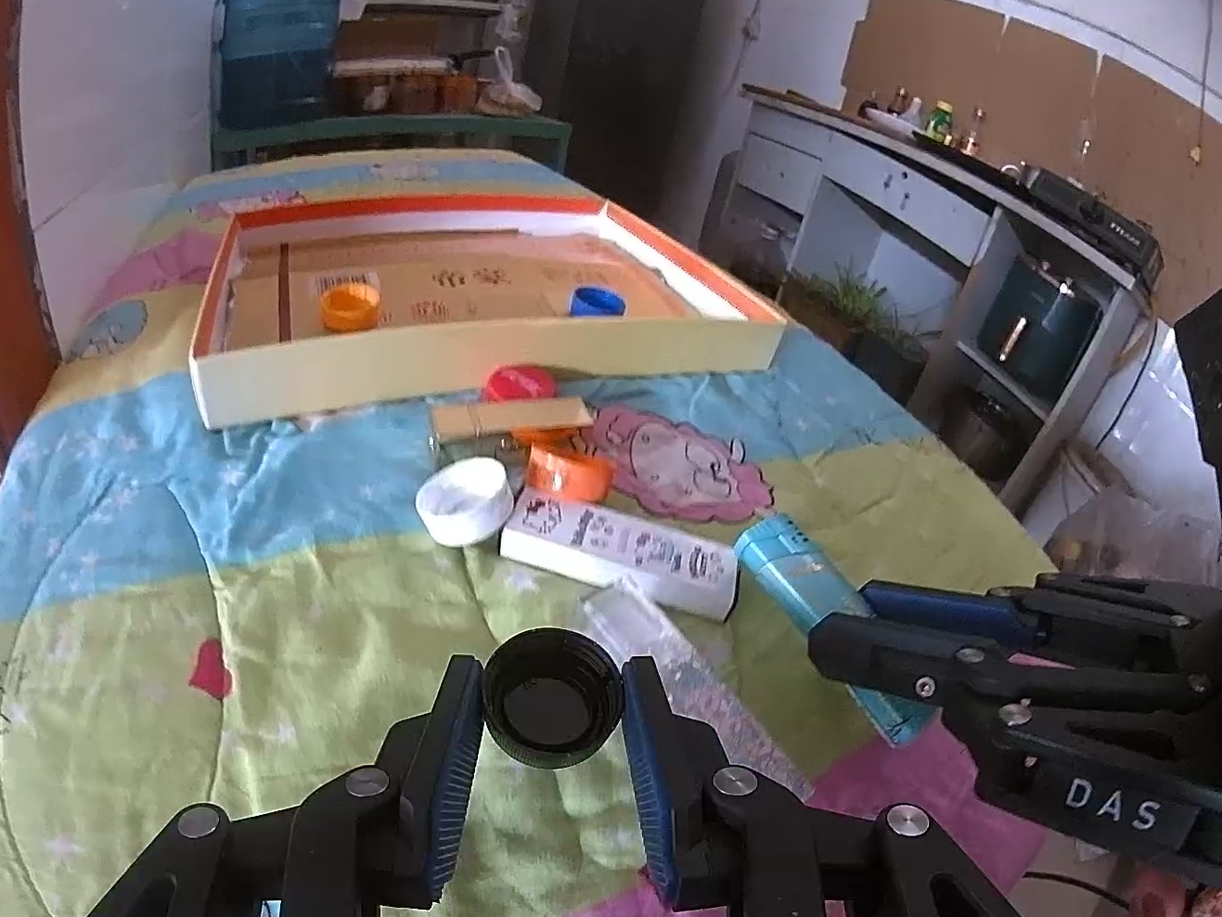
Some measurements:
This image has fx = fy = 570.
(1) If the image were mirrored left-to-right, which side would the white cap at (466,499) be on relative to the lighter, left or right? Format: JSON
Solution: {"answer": "right"}
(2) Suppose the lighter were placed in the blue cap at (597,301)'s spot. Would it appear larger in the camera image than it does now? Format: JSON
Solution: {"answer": "no"}
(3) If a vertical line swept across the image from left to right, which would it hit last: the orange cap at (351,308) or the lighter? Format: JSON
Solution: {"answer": "the lighter"}
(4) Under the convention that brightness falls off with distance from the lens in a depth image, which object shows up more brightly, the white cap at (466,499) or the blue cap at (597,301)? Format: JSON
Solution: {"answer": "the white cap"}
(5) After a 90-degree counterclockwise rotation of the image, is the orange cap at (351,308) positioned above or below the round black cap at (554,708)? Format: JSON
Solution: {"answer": "below"}
